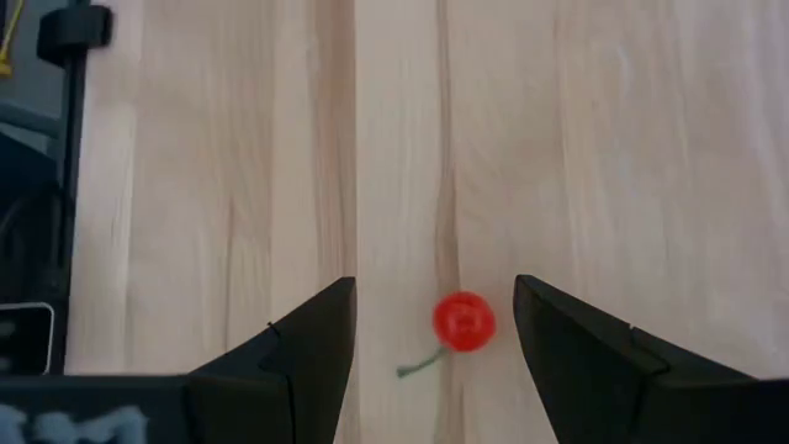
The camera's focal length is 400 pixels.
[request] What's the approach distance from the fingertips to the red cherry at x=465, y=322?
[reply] Something like 3.6 centimeters.
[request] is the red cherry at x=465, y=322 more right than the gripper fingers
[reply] Yes.
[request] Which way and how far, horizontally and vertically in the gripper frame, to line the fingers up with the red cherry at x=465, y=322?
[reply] Go 1.6 centimeters to the right and 3.4 centimeters down.
